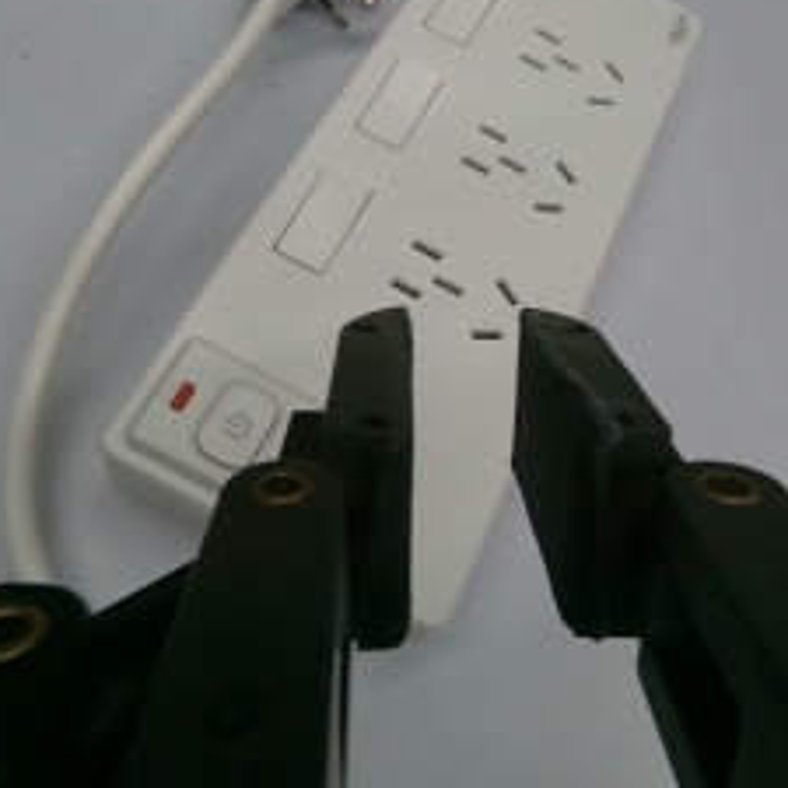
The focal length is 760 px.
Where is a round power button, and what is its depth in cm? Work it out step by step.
Position in the image: (236, 422)
Edges: (218, 459), (258, 389)
Span in pixels = sqrt((258 - 218)**2 + (459 - 389)**2) = 81 px
Physical span ~ 1.8 cm
Depth = focal length * physical span / span in pixels = 760 * 1.8 / 81 = 16.9 cm
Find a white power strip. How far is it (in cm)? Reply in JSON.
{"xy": [443, 246], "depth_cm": 19.8}
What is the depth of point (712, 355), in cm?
23.4
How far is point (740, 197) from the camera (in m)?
0.259
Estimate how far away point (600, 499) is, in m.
0.081
